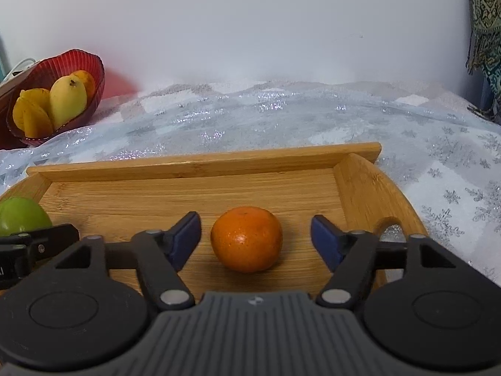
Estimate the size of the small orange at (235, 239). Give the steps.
Real span ≈ 4.2 cm
Edge pixels: (210, 239), (282, 239)
Apparent span = 282 - 210 = 72 px
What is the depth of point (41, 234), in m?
0.13
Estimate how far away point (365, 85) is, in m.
0.46
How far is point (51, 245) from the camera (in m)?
0.13
